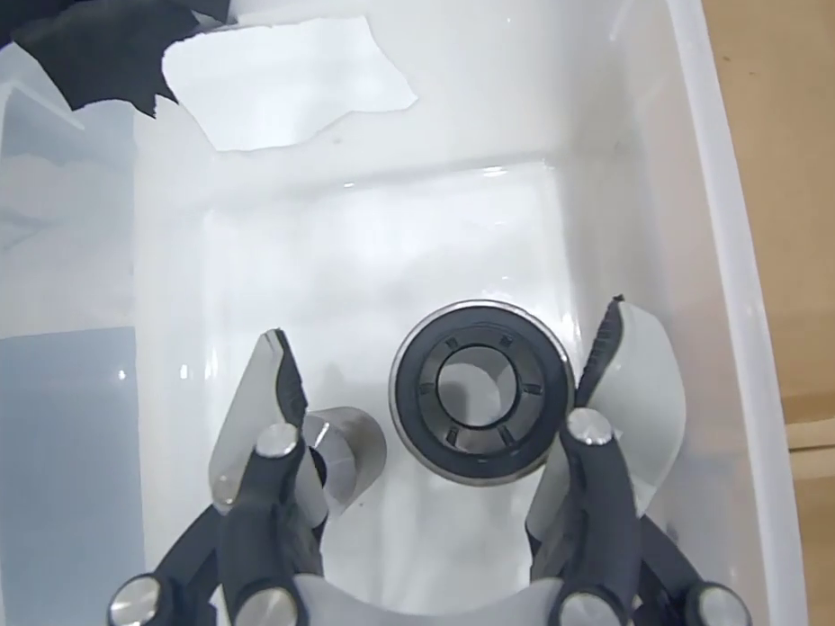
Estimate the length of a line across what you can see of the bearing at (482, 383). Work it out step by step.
Real size ≈ 5.0 cm
Edge pixels: (436, 473), (521, 309)
Size in the image = √((521 − 436)² + (473 − 309)²) = 185 px
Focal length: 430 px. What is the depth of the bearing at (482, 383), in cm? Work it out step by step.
Depth = focal length × real size ÷ size in the image = 430 × 5.0 ÷ 185 = 11.6 cm
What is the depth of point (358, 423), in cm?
16.6
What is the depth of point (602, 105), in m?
0.146
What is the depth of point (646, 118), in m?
0.117
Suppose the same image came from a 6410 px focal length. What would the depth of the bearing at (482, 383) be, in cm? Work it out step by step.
Depth = focal length × real size ÷ size in the image = 6410 × 5.0 ÷ 185 = 173.2 cm
